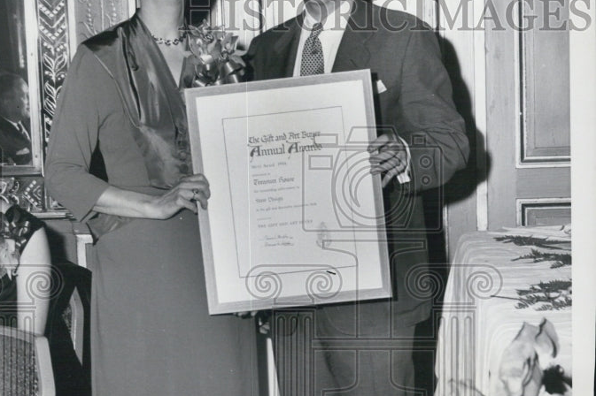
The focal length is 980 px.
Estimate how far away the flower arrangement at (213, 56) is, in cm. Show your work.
Opposite edges: (183, 63), (245, 63)
Real size: about 13.4 cm
Size in pixels = 245 - 183 = 62 px
Distance from the camera = focal length * real size / size in pixels = 980 * 13.4 / 62 = 211.8 cm
